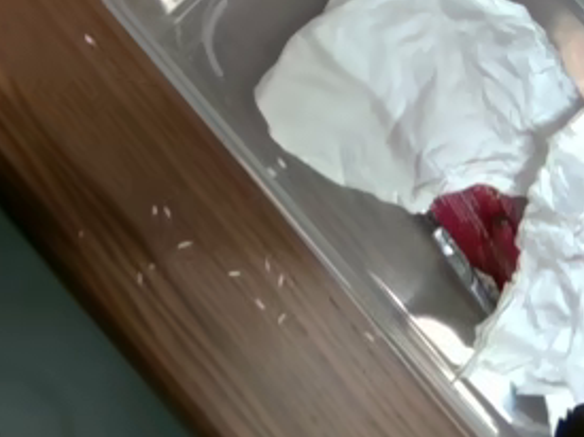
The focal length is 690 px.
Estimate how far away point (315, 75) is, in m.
0.315
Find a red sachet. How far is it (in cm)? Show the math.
Location: (476, 225)
Endpoints: (461, 251), (513, 198)
Apparent size = √((513 − 461)² + (251 − 198)²) = 74 px
Physical size ≈ 3.3 cm
Distance from the camera = focal length × physical size / apparent size = 690 × 3.3 / 74 = 30.8 cm
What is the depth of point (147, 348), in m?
0.351
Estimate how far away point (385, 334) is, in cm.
34.1
